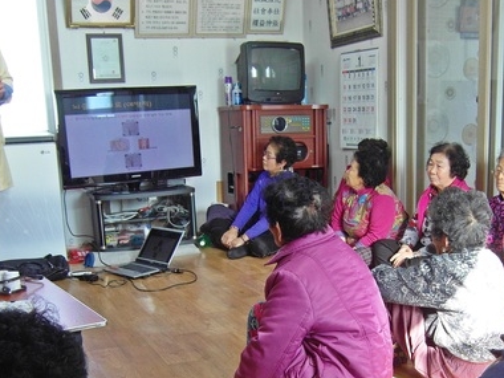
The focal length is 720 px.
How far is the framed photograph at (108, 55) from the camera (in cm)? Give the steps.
Opposite edges: (105, 33), (105, 83)
Real size ~ 37.2 cm
Apparent size = 83 - 33 = 50 px
Depth = focal length * real size / apparent size = 720 * 37.2 / 50 = 535.7 cm
